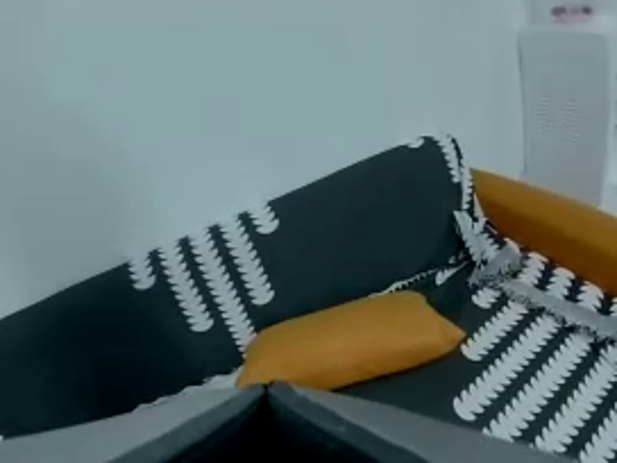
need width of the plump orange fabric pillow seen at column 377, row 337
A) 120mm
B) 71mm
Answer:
A
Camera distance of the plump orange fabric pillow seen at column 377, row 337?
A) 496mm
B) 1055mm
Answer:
A
